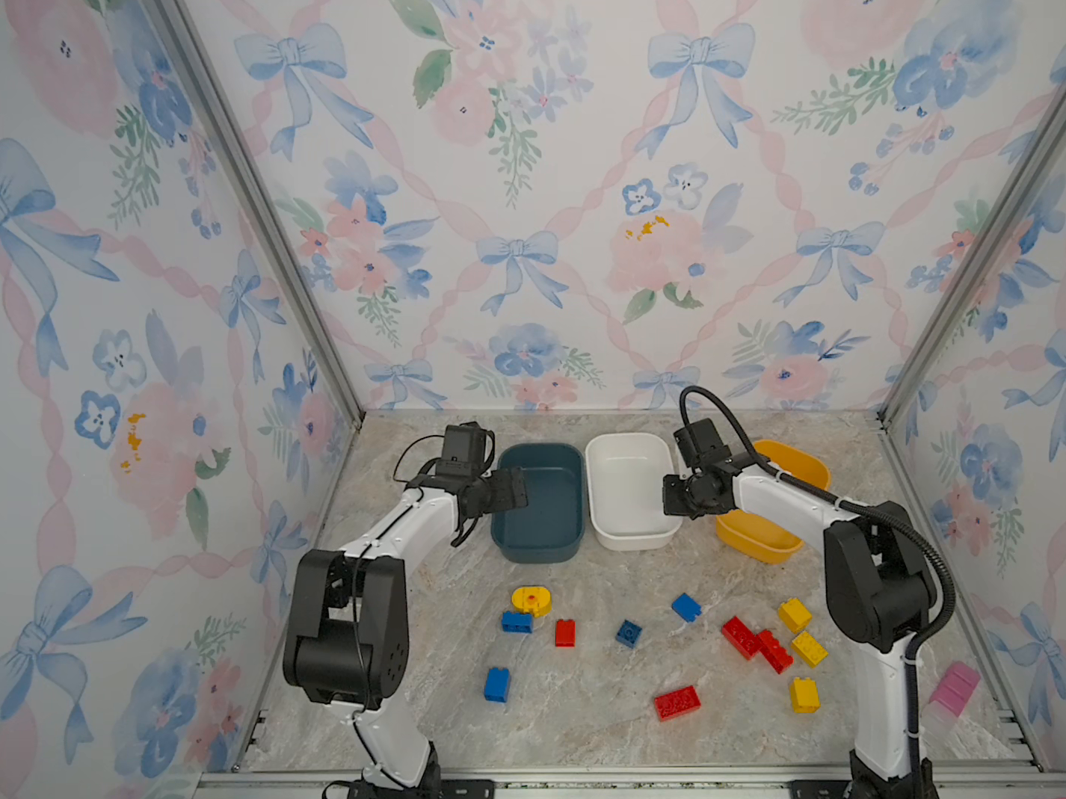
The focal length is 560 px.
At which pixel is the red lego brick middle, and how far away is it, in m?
(769, 648), 0.870 m
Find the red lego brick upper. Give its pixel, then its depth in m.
(733, 631), 0.902 m
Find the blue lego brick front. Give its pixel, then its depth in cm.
(496, 688), 84.4 cm
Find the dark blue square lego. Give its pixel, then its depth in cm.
(628, 634), 89.9 cm
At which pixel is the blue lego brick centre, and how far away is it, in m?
(688, 608), 0.944 m
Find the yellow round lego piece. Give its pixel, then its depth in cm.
(537, 601), 92.1 cm
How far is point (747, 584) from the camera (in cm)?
97.5
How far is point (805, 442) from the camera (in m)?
1.191
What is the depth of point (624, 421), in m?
1.224
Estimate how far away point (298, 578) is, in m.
0.499
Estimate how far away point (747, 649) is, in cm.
88.1
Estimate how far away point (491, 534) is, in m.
0.961
